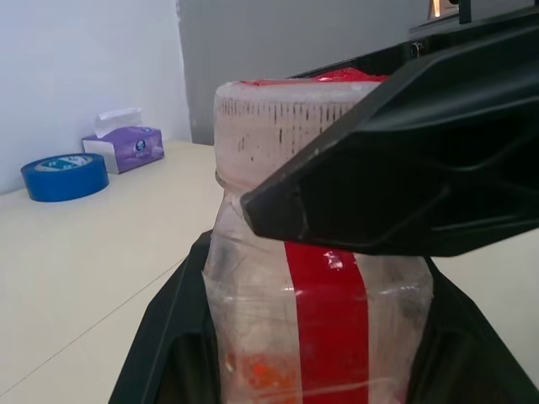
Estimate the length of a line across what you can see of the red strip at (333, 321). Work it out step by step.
Actual span ≈ 1.2 cm
Edge pixels: (298, 326), (367, 318)
Apparent span = √((367 - 298)² + (326 - 318)²) = 69 px
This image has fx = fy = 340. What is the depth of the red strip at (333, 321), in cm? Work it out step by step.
Distance = focal length · actual span / apparent span = 340 · 1.2 / 69 = 5.9 cm
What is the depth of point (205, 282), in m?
0.07
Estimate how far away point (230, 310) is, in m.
0.06
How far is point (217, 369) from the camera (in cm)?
6.4
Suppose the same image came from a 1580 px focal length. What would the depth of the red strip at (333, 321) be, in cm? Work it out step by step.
Distance = focal length · actual span / apparent span = 1580 · 1.2 / 69 = 27.5 cm
